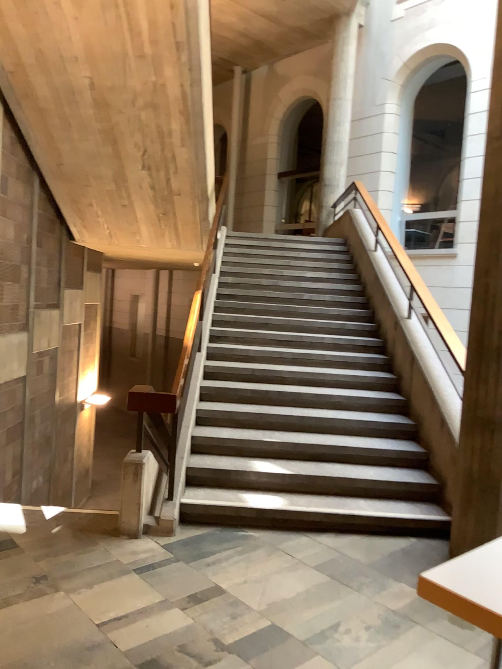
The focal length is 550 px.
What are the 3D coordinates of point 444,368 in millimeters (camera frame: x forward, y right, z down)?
(4492, 1583, 336)

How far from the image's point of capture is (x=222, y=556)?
338 centimetres

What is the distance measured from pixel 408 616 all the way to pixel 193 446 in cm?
208

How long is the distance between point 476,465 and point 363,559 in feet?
3.00

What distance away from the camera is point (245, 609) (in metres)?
2.83

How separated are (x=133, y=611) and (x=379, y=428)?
2652 millimetres

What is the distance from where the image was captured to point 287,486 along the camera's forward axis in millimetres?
4215

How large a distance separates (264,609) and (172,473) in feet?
4.67

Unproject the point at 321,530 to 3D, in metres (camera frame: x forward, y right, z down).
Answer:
(3.84, 0.50, 1.42)

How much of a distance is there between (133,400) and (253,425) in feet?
3.77

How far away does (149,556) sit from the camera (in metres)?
3.31

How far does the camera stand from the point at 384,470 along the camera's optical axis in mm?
4320

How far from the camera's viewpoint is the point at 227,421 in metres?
4.68

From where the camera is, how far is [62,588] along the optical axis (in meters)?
2.90

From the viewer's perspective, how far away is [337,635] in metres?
2.65

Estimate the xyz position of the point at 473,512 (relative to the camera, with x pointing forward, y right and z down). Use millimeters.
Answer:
(3436, 1390, 1153)

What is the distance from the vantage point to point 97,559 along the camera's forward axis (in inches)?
127
